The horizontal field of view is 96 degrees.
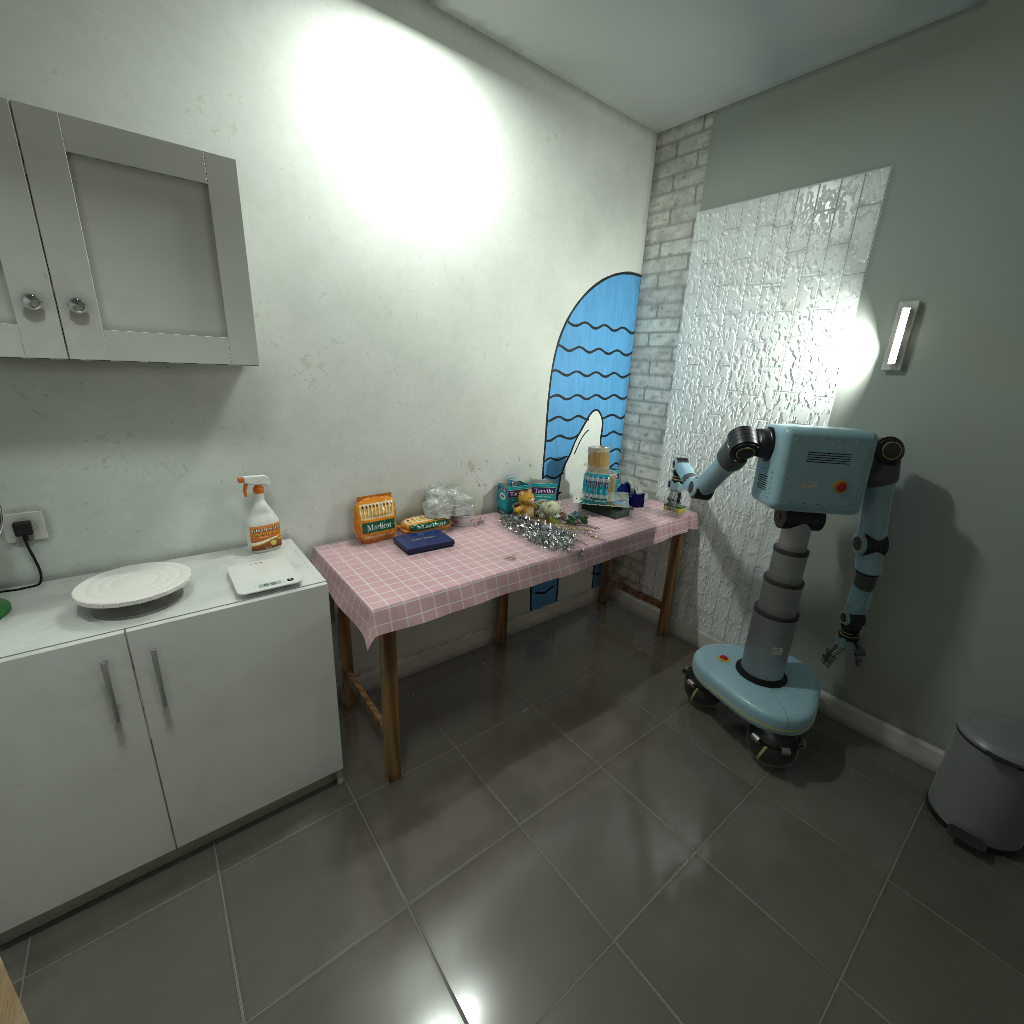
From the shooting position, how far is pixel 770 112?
6.310 ft

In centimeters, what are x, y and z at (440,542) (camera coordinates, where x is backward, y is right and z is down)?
(-181.3, -28.2, 12.0)

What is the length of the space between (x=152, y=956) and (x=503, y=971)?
88.3 cm

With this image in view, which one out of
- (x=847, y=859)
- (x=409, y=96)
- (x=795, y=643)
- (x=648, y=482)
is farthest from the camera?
(x=648, y=482)

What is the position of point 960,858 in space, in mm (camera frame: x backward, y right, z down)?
(-1489, 1452, 1122)

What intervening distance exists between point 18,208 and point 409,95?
3.980 feet

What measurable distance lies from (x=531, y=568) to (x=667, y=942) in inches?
44.02

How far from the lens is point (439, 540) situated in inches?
72.14

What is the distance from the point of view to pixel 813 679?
192.7 centimetres

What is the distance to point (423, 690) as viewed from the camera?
7.008 feet

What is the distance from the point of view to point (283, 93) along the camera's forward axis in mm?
1371

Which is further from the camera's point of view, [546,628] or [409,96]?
[546,628]

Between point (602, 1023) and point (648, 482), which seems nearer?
point (602, 1023)

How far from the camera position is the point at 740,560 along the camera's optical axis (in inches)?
91.23

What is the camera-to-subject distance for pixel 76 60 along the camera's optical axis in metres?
1.114

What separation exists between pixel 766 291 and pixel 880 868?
2.177 m

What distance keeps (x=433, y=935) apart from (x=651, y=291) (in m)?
2.801

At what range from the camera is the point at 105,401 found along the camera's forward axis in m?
1.308

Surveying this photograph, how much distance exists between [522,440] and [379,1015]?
1994 mm

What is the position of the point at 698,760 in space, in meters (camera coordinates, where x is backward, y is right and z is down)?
(-1.820, 0.738, 0.983)

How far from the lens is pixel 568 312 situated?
2263mm

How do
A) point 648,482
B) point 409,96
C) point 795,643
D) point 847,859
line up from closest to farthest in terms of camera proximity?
point 847,859
point 409,96
point 795,643
point 648,482

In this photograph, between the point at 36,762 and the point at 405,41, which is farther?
the point at 405,41
